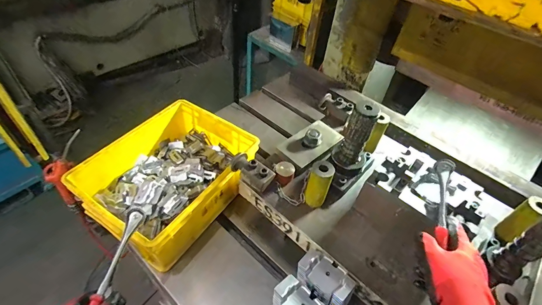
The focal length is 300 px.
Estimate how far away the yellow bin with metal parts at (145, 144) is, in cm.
68.4
